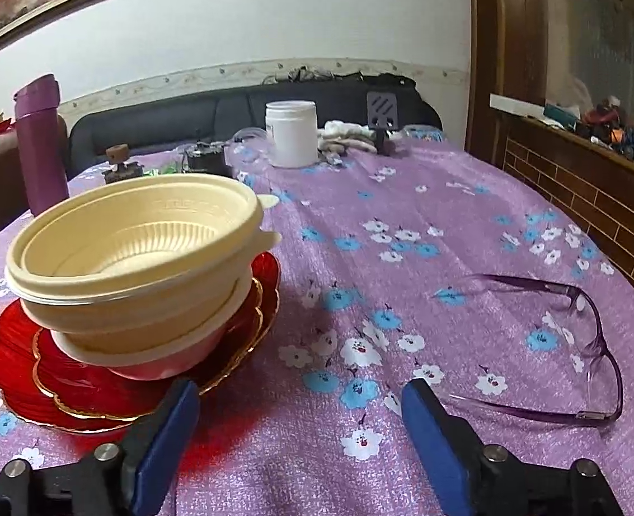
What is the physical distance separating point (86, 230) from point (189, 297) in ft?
0.41

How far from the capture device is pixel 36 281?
4.29 inches

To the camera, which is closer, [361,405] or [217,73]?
[361,405]

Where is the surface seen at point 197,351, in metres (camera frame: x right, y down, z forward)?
(-0.063, 0.048, 0.168)

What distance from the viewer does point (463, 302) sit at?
0.26 meters

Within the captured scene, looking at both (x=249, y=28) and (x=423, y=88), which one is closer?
(x=249, y=28)

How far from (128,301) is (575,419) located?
245 mm

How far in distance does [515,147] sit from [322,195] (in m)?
1.14

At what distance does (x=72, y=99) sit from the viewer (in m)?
1.46

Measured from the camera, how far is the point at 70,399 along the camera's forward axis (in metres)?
0.16

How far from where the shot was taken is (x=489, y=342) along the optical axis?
219mm

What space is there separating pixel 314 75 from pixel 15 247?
5.561ft

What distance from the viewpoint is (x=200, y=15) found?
1379 millimetres

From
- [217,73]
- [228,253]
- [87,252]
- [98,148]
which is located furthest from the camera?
[217,73]

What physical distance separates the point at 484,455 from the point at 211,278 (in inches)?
4.73

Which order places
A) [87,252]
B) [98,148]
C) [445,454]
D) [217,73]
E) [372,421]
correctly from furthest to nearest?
[217,73] → [98,148] → [87,252] → [372,421] → [445,454]

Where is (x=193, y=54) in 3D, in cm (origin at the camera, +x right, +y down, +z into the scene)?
(-61.7, -108.1, 148.3)

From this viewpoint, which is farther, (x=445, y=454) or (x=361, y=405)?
(x=361, y=405)

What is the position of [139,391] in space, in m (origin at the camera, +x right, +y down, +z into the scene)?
(-0.104, 0.077, 0.171)

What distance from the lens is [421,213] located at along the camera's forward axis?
15.76 inches

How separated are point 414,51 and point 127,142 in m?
1.55

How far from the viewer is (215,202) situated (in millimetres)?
211

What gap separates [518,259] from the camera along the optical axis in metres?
0.31
